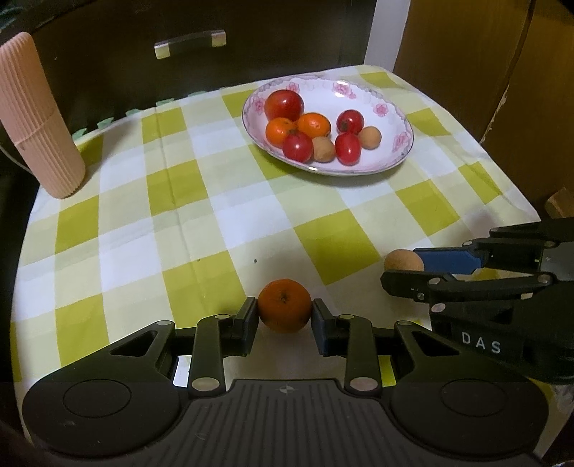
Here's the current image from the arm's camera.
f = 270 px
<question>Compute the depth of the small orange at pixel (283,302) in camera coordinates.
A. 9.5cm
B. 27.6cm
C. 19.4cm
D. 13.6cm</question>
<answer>D.</answer>
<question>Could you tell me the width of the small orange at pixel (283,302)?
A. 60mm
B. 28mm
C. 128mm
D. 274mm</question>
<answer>B.</answer>
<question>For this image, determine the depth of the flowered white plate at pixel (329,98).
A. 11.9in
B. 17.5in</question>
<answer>A.</answer>
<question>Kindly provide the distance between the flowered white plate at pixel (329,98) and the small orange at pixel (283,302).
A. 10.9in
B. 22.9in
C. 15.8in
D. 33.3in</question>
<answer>A.</answer>
